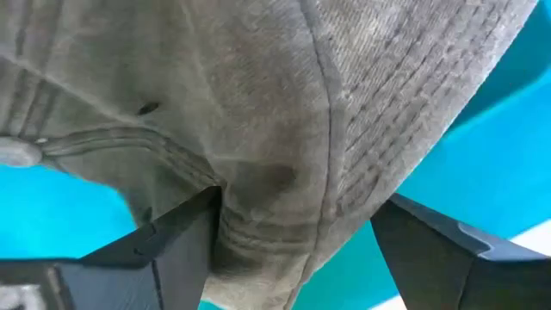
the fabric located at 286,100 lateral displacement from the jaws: left 0.8 centimetres
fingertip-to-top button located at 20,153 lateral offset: left 11.4 centimetres
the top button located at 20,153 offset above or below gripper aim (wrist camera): up 1.7 centimetres
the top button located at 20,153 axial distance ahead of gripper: 0.9 centimetres
